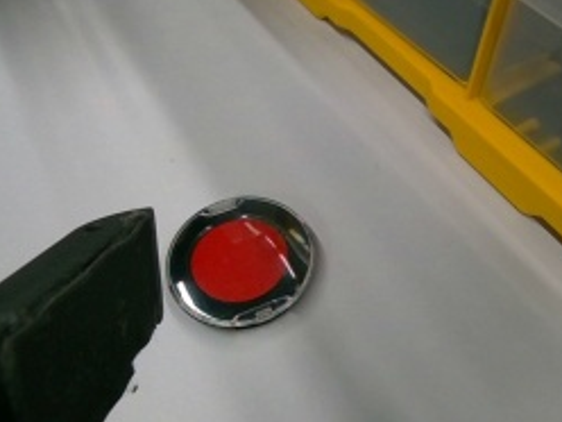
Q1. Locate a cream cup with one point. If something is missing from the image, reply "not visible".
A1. not visible

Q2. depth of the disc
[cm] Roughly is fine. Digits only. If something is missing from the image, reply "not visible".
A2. 21

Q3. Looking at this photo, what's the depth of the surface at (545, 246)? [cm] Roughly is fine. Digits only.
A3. 21

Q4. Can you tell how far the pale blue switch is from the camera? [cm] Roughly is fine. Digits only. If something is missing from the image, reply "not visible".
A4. not visible

